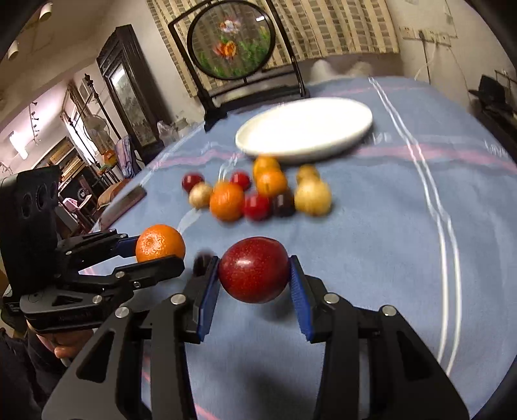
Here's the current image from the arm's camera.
* **gripper opening for the red apple seen at <254, 267>:** 1.6 inches
* **distance between the white plate seen at <311, 129> and the red apple seen at <254, 267>:** 12.9 inches
* **more distant of the white plate seen at <311, 129> / the red apple seen at <254, 267>:** the white plate
